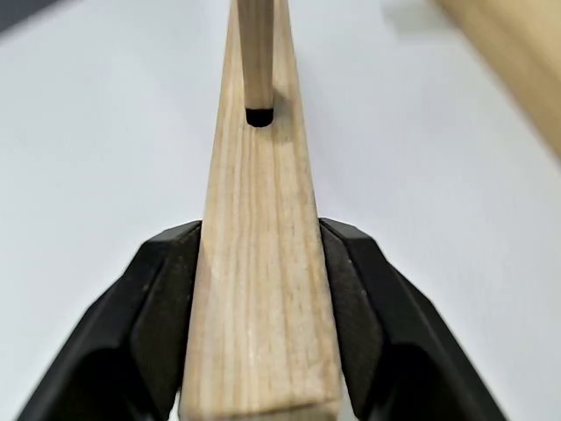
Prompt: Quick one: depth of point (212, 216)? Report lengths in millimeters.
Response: about 92 mm

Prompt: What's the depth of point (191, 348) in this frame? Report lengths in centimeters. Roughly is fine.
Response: about 7 cm

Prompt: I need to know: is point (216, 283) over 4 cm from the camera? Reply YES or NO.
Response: YES

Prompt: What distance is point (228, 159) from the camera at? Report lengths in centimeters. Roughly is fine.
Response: about 10 cm

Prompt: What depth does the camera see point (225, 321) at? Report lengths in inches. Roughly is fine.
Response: about 3 in

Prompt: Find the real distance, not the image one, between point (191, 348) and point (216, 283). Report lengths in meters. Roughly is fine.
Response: about 0.02 m

